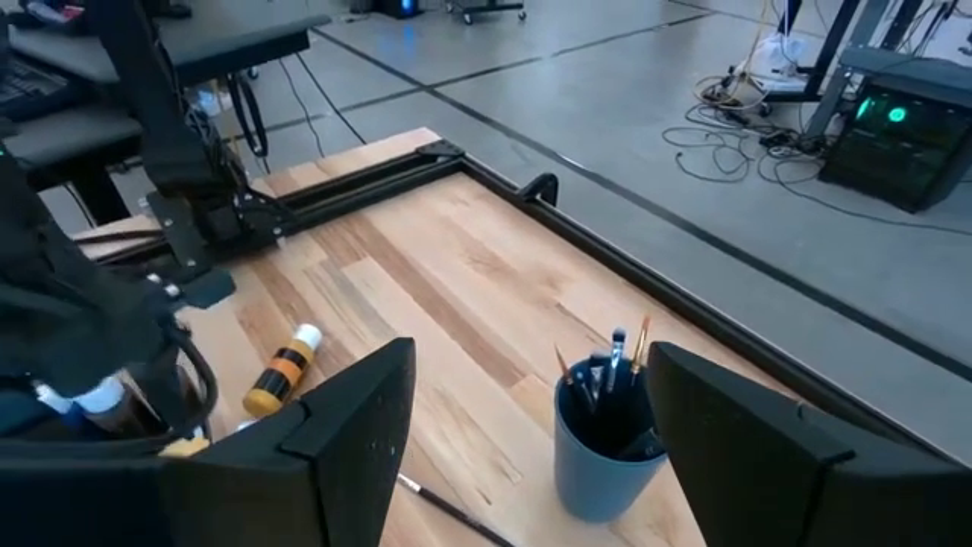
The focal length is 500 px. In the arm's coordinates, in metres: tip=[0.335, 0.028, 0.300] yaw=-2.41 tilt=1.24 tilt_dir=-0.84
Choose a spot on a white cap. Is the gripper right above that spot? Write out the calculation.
White cap: at (309, 336)
Spot straight below the gripper: below the picture
Error right in the picture ~ -0.193 m
Error up in the picture ~ 0.275 m
Picture right, in the arm's axes = (cos(yaw), sin(yaw)) = (cos(-2.41), sin(-2.41)) = (-0.744, -0.668)
Picture up, in the arm's axes = (-sin(yaw), cos(yaw)) = (0.668, -0.744)
Move = error right * picture right + error up * picture up = -0.193 * (-0.744, -0.668) + 0.275 * (0.668, -0.744) = (0.327, -0.076) m
Goal = tip + move = (0.335, 0.028) + (0.327, -0.076) = (0.662, -0.048) m
Distance to move = sqrt(0.327**2 + (-0.076)**2) = 0.336 m
Lined up (within 0.02 m)? 0.336 >= 0.02, so no
